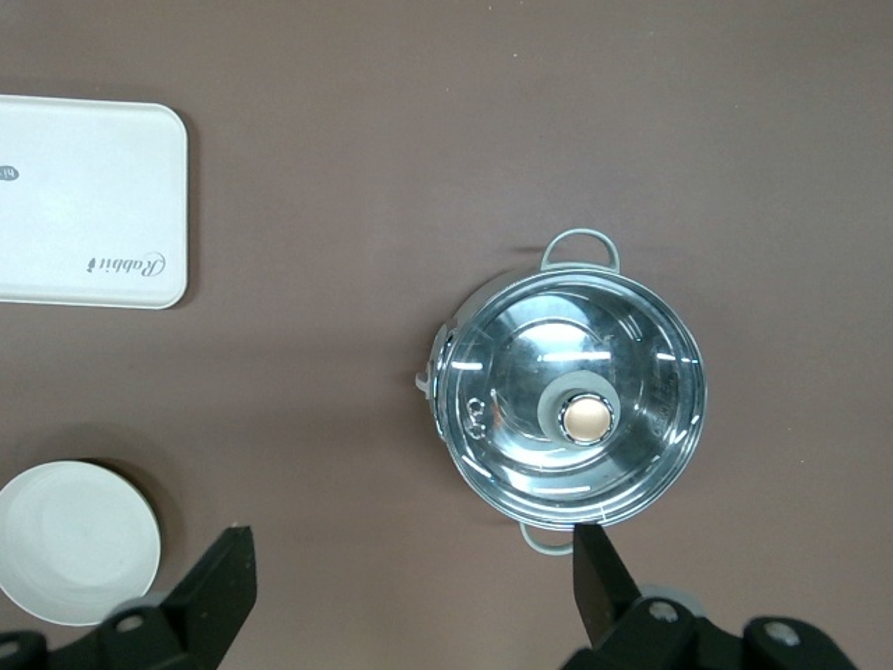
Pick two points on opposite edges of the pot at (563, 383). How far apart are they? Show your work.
Actual span ≈ 24.2 cm
Edges: (467, 482), (667, 304)
Span in pixels = √((667 − 467)² + (482 − 304)²) = 268 px
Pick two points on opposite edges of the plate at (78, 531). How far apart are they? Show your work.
Actual span ≈ 19.8 cm
Edges: (80, 462), (80, 624)
Span in pixels = 624 − 462 = 162 px
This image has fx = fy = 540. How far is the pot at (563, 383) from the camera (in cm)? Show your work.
Depth = focal length × actual span / span in pixels = 540 × 24.2 / 268 = 48.8 cm
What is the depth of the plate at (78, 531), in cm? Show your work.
Depth = focal length × actual span / span in pixels = 540 × 19.8 / 162 = 66.0 cm
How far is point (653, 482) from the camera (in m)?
0.51
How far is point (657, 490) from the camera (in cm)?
49.8
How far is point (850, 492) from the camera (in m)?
0.64
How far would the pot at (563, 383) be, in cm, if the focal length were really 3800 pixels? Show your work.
Depth = focal length × actual span / span in pixels = 3800 × 24.2 / 268 = 343.1 cm
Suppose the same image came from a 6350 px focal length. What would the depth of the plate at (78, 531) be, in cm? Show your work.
Depth = focal length × actual span / span in pixels = 6350 × 19.8 / 162 = 776.1 cm
